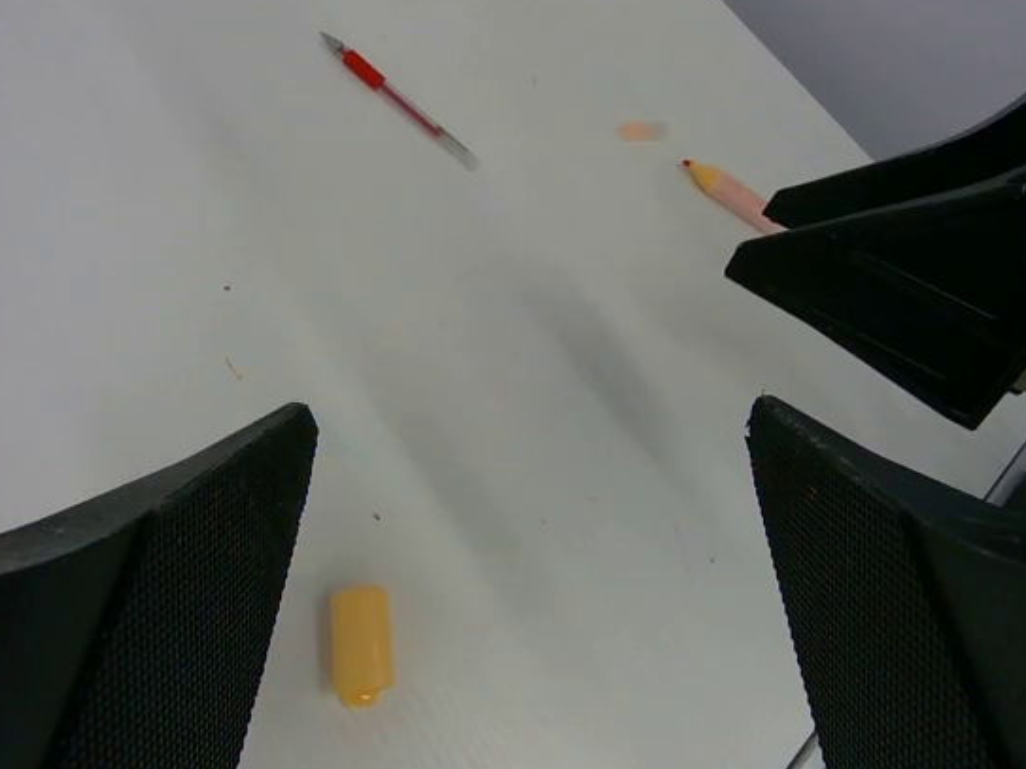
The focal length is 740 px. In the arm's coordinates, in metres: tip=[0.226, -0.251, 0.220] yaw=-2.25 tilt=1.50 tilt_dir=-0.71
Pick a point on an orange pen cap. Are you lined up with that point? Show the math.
Orange pen cap: pixel (358, 643)
Where the gripper would land if lowered vertically: (357, 631)
Offset right in the image ~ 0.001 m
Offset up in the image ~ -0.004 m
Image right, in the arm's axes = (cos(yaw), sin(yaw)) = (cos(-2.25), sin(-2.25)) = (-0.628, -0.778)
Image up, in the arm's axes = (-sin(yaw), cos(yaw)) = (0.778, -0.628)
Move = offset right * image right + offset up * image up = 0.001 * (-0.628, -0.778) + (-0.004) * (0.778, -0.628) = (-0.004, 0.002) m
New position = tip + move = (0.226, -0.251) + (-0.004, 0.002) = (0.222, -0.249) m
Distance to move = sqrt((-0.004)**2 + 0.002**2) = 0.004 m
Lined up (within 0.02 m)? 0.004 < 0.02, so yes
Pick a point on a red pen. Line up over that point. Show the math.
Red pen: pixel (401, 95)
Where the gripper would land if lowered vertically: (357, 631)
Offset right in the image ~ -0.015 m, after correcting for the viewing angle (in raw pixels, the point is right of the landing spot)
Offset up in the image ~ 0.329 m
Image right, in the arm's axes = (cos(yaw), sin(yaw)) = (cos(-2.25), sin(-2.25)) = (-0.628, -0.778)
Image up, in the arm's axes = (-sin(yaw), cos(yaw)) = (0.778, -0.628)
Move = offset right * image right + offset up * image up = -0.015 * (-0.628, -0.778) + 0.329 * (0.778, -0.628) = (0.265, -0.195) m
New position = tip + move = (0.226, -0.251) + (0.265, -0.195) = (0.491, -0.446) m
Distance to move = sqrt(0.265**2 + (-0.195)**2) = 0.329 m
Lined up before the move (within 0.02 m)? 0.329 >= 0.02, so no
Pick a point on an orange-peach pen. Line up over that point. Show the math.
Orange-peach pen: pixel (728, 191)
Where the gripper would land if lowered vertically: (357, 631)
Offset right in the image ~ 0.231 m
Offset up in the image ~ 0.328 m
Image right, in the arm's axes = (cos(yaw), sin(yaw)) = (cos(-2.25), sin(-2.25)) = (-0.628, -0.778)
Image up, in the arm's axes = (-sin(yaw), cos(yaw)) = (0.778, -0.628)
Move = offset right * image right + offset up * image up = 0.231 * (-0.628, -0.778) + 0.328 * (0.778, -0.628) = (0.110, -0.386) m
New position = tip + move = (0.226, -0.251) + (0.110, -0.386) = (0.336, -0.637) m
Distance to move = sqrt(0.110**2 + (-0.386)**2) = 0.401 m
Lined up before the move (within 0.02 m)? 0.401 >= 0.02, so no
